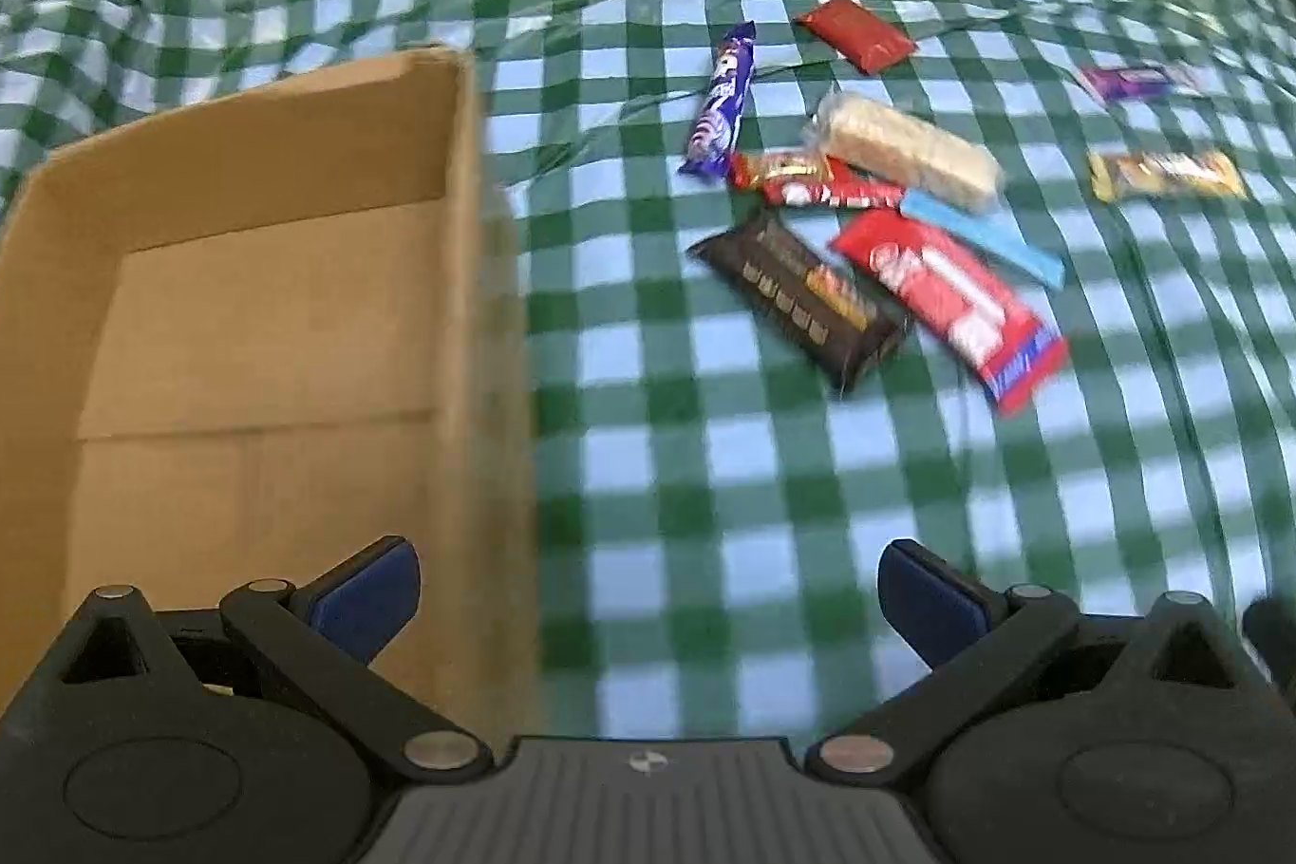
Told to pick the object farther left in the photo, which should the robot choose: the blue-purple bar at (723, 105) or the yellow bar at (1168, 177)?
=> The blue-purple bar.
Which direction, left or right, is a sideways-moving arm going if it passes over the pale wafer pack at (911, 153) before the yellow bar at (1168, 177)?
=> Right.
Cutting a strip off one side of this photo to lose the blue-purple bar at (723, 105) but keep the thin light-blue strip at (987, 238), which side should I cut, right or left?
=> Left.
